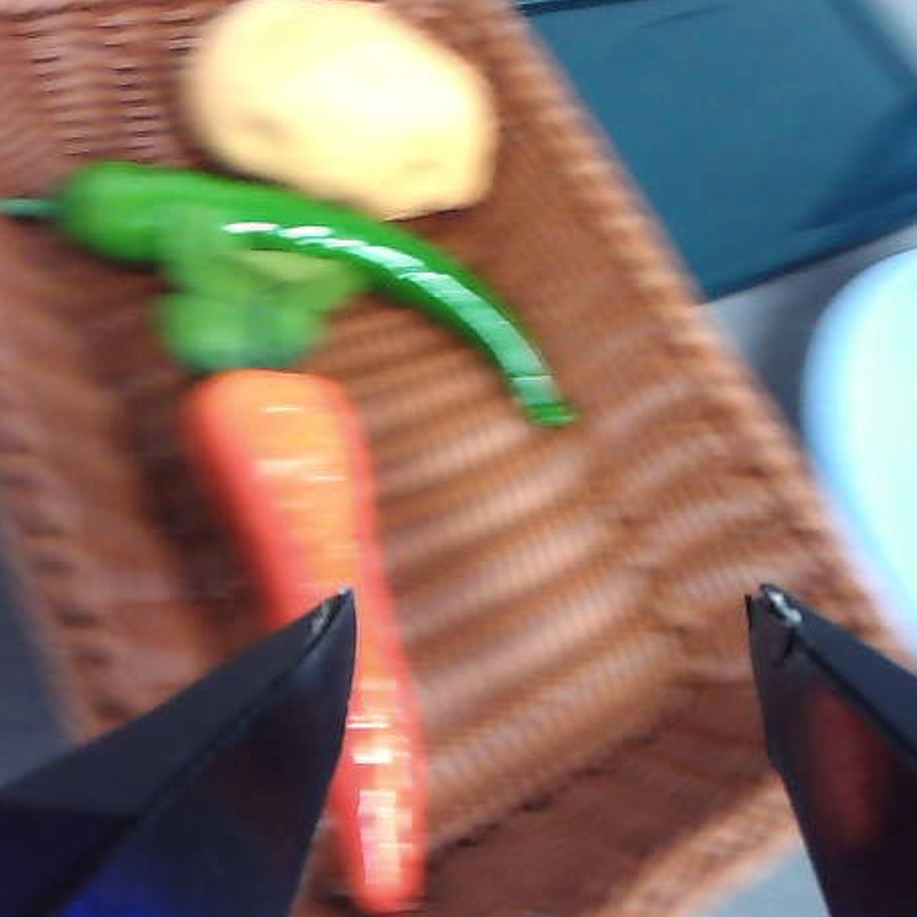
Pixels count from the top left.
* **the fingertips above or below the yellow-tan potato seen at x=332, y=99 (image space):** below
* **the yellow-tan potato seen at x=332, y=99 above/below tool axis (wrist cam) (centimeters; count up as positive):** 6.9
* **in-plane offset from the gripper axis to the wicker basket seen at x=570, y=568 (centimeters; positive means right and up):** 0.5, -7.4
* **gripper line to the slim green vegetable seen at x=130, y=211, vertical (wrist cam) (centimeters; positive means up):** 3.9
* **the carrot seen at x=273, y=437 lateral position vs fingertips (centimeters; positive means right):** -7.5
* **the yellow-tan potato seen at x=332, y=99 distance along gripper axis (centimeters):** 17.0
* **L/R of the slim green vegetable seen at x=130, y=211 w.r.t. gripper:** left
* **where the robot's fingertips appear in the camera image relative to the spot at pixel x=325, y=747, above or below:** above
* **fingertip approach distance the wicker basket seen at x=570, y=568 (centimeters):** 14.8
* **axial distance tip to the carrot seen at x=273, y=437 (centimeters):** 11.3
